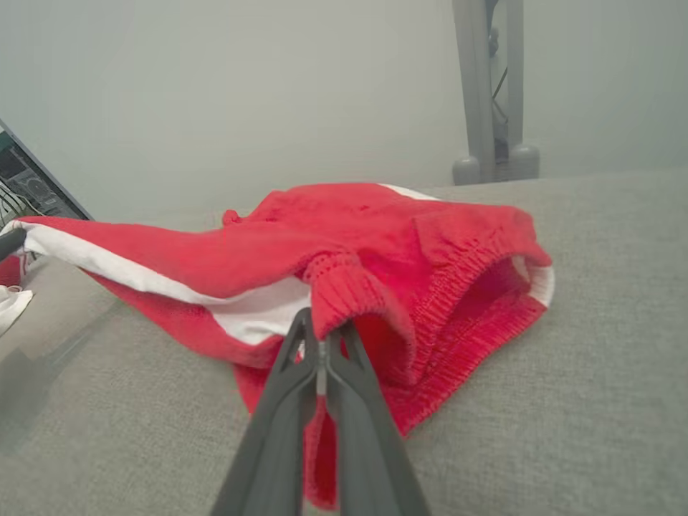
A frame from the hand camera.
Depth reading at point [308, 104]? Reply in plain English. -> Maybe 55 cm.
Estimate how far from the lens point [461, 180] is. Reply in plain English. -> Depth: 57 cm.
From the camera, how far is point [591, 137]? Reply in plain English. -> It's roughly 47 cm from the lens.
